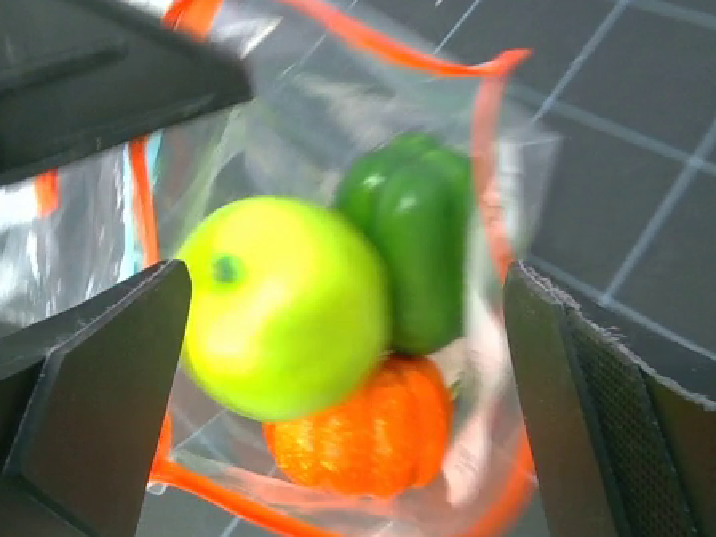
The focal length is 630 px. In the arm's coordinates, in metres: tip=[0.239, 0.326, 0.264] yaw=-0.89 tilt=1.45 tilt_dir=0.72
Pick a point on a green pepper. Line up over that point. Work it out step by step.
Green pepper: pixel (413, 224)
Spot straight below the gripper: (449, 411)
Offset right in the picture ≈ 0.001 m
Offset up in the picture ≈ 0.057 m
Picture right, in the arm's axes = (cos(yaw), sin(yaw)) = (cos(-0.89), sin(-0.89)) = (0.629, -0.777)
Picture up, in the arm's axes = (-sin(yaw), cos(yaw)) = (0.777, 0.629)
Move = offset right × picture right + offset up × picture up = 0.001 × (0.629, -0.777) + 0.057 × (0.777, 0.629) = (0.045, 0.035) m
Target = tip + move = (0.239, 0.326) + (0.045, 0.035) = (0.284, 0.361) m
Length of the move = √(0.045² + 0.035²) = 0.057 m
Lined up before moving (within 0.02 m)? 0.057 ≥ 0.02, so no
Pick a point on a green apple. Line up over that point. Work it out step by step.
Green apple: pixel (290, 315)
Spot straight below the gripper: (449, 411)
Offset right in the picture ≈ -0.037 m
Offset up in the picture ≈ 0.016 m
Picture right, in the arm's axes = (cos(yaw), sin(yaw)) = (cos(-0.89), sin(-0.89)) = (0.629, -0.777)
Picture up, in the arm's axes = (-sin(yaw), cos(yaw)) = (0.777, 0.629)
Move = offset right × picture right + offset up × picture up = -0.037 × (0.629, -0.777) + 0.016 × (0.777, 0.629) = (-0.011, 0.039) m
Target = tip + move = (0.239, 0.326) + (-0.011, 0.039) = (0.228, 0.365) m
Length of the move = √((-0.011)² + 0.039²) = 0.041 m
Lined up before moving (within 0.02 m)? 0.041 ≥ 0.02, so no
